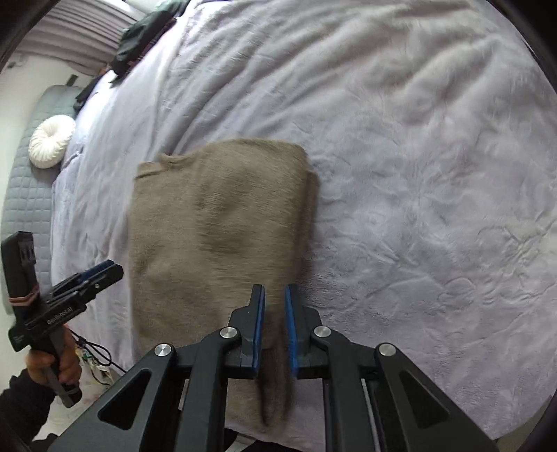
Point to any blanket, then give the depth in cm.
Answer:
(417,173), 13.6 cm
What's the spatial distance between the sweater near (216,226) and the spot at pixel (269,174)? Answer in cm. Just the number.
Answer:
5.7
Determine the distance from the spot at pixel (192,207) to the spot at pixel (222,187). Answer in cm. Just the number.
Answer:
4.0
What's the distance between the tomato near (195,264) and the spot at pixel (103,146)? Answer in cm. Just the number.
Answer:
Tomato not found.
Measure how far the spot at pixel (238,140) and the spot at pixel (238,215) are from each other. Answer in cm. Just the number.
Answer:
7.6
